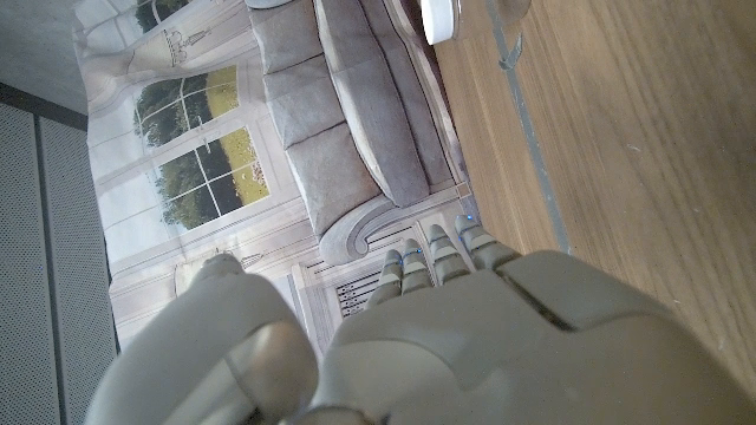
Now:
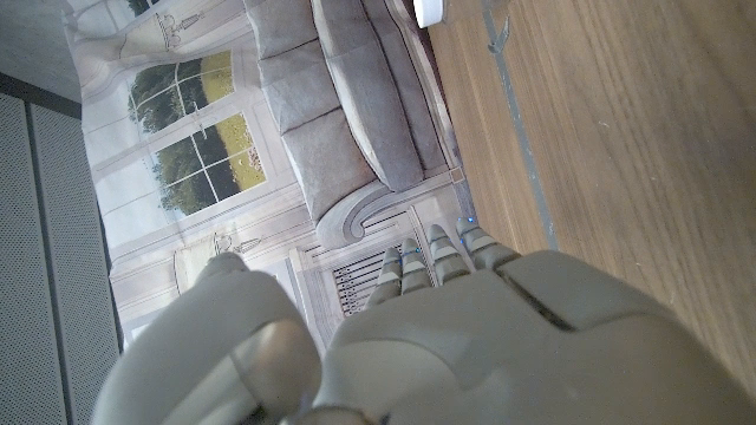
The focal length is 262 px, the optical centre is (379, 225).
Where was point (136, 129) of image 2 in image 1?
[140, 143]
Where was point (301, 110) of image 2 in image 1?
[306, 124]
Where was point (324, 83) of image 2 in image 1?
[329, 97]
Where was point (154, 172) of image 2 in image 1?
[157, 186]
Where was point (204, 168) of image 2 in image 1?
[207, 182]
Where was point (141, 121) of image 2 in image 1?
[145, 135]
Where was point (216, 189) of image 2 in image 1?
[219, 203]
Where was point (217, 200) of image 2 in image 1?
[220, 214]
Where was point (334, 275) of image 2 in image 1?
[338, 292]
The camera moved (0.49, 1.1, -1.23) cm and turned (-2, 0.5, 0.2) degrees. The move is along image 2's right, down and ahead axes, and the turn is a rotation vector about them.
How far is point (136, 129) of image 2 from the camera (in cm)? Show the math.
In image 1: (140, 143)
Lens distortion: small
Without the rotation = (140, 143) rotated by (2, -0.5, -0.2) degrees = (133, 133)
Disparity in y = 133 - 129 = 4 px, too small to triangulate
Depth by eye ≈ 59.9 cm
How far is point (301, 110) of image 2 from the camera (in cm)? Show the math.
In image 1: (306, 124)
Lens distortion: small, but non-square pixels can throw off triangulation
Depth by eye ≈ 55.3 cm
